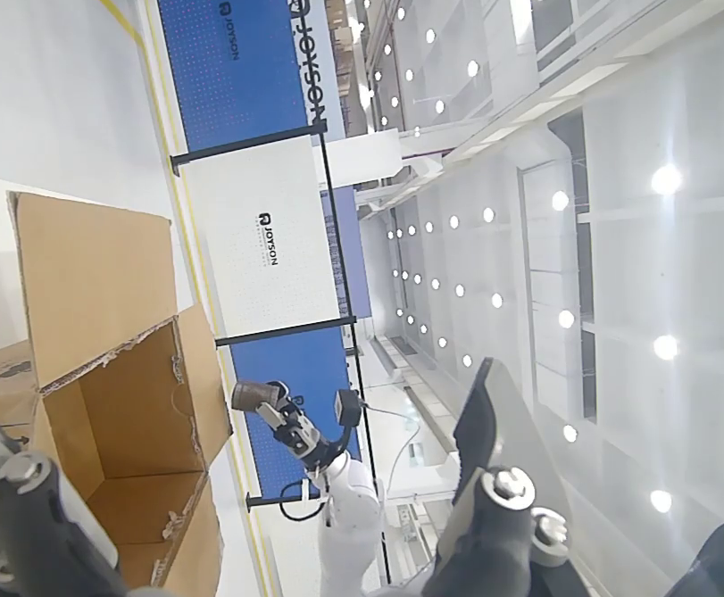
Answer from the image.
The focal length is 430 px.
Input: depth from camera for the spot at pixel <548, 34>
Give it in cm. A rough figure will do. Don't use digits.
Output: five hundred sixteen centimetres
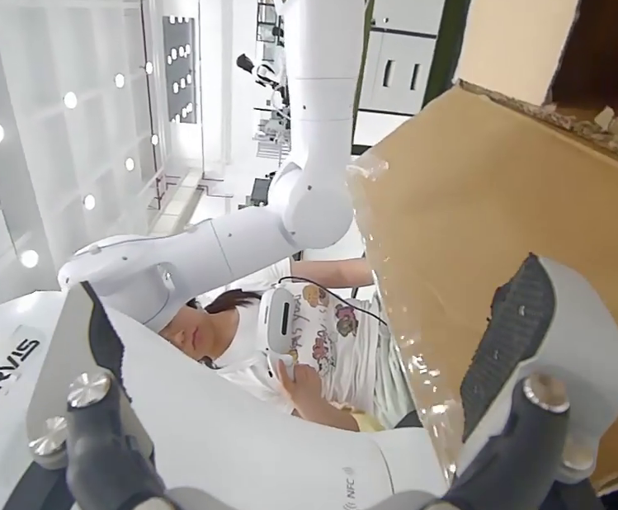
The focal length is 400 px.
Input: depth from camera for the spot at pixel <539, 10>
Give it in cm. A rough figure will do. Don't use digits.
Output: twenty-one centimetres
